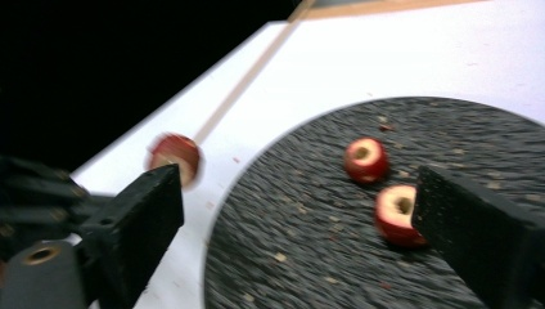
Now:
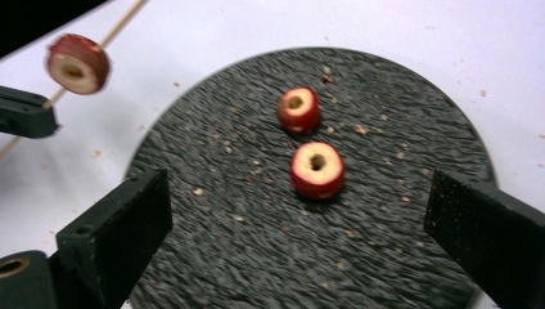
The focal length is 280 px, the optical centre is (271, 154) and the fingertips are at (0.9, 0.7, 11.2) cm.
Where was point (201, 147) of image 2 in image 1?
[274, 212]
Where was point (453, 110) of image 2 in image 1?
[538, 129]
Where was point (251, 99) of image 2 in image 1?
[313, 160]
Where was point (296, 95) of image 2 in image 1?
[360, 146]
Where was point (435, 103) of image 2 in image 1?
[513, 127]
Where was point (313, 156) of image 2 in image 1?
[398, 200]
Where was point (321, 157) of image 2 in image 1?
[407, 199]
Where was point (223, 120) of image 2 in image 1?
[290, 183]
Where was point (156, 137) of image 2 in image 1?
[229, 209]
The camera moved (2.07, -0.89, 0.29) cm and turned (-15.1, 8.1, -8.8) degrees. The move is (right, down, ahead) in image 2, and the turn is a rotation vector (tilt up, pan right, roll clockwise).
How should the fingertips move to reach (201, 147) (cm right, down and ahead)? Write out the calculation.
Match in image 1: (274, 212)
Lens distortion: small
Corrected for the turn = (274, 212) rotated by (15.1, -8.1, 8.8) degrees = (231, 134)
Parallax in x = 231 - 201 = 30 px
Pixels from centre = 231 - 271 = -40 px
Depth = (focal length * move right - pixels from centre * move ahead) / parallax = (280 * 2.07 - (-40) * 0.29) / 30 = (579.6 - (-11.6)) / 30 = 591.2 / 30 = 19.7 cm
Right of the camera = (x - centre x) * depth / focal length = (201 - 271) * 19.7 / 280 = -4.9 cm
Down from the camera = (y - centre y) * depth / focal length = (147 - 154) * 19.7 / 280 = -0.5 cm
Offset = (right, down, depth) - fingertips = (-4.9, -0.5, 19.7) - (0.9, 0.7, 11.2) = (-5.8, -1.2, 8.5) cm
Would the fingertips close on that exact spot? no
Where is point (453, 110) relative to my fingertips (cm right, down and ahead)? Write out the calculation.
Match in image 1: (538, 129)
Lens distortion: small
Corrected for the turn = (538, 129) rotated by (15.1, -8.1, 8.8) degrees = (485, 95)
Parallax in x = 485 - 453 = 32 px
Pixels from centre = 485 - 271 = 214 px
Depth = (focal length * move right - pixels from centre * move ahead) / parallax = (280 * 2.07 - 214 * 0.29) / 32 = (579.6 - 62.06) / 32 = 517.54 / 32 = 16.2 cm
Right of the camera = (x - centre x) * depth / focal length = (453 - 271) * 16.2 / 280 = 10.5 cm
Down from the camera = (y - centre y) * depth / focal length = (110 - 154) * 16.2 / 280 = -2.5 cm
Offset = (right, down, depth) - fingertips = (10.5, -2.5, 16.2) - (0.9, 0.7, 11.2) = (9.6, -3.2, 5.0) cm
Would the fingertips close on that exact spot? no
